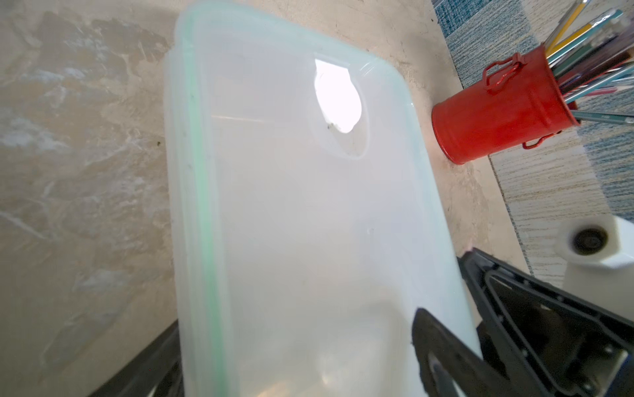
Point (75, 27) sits 12 cm from the camera.
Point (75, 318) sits 9 cm from the camera.
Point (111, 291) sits 10 cm from the camera.
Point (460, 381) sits 7 cm from the camera.
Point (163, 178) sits 12 cm from the camera.
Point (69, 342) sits 9 cm from the camera.
